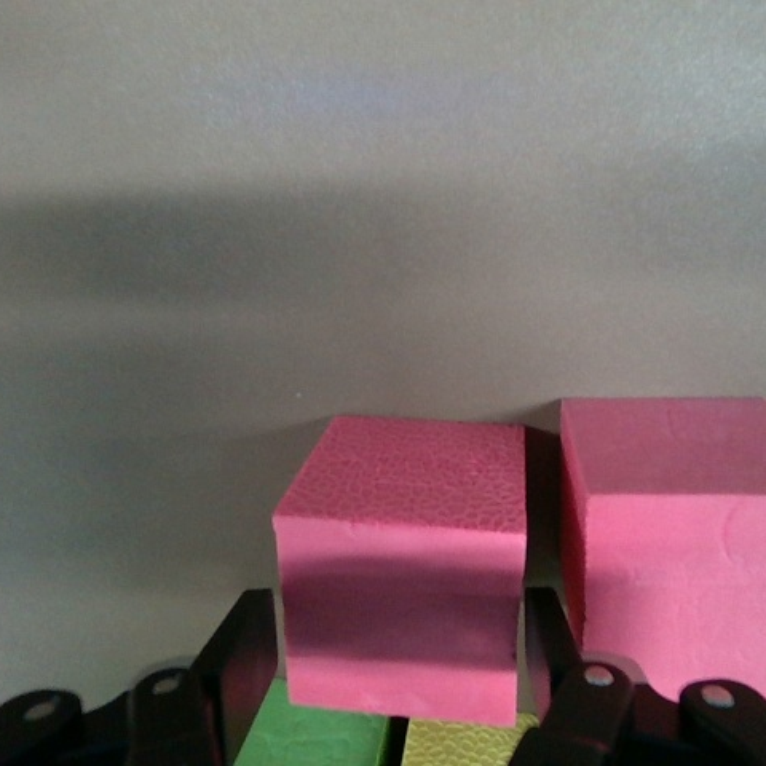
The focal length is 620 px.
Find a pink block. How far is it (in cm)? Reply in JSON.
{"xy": [399, 522], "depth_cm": 14.1}
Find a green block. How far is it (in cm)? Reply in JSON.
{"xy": [289, 734], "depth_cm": 21.9}
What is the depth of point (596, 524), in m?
0.138
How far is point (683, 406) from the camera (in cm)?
18.0
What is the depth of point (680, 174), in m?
0.164
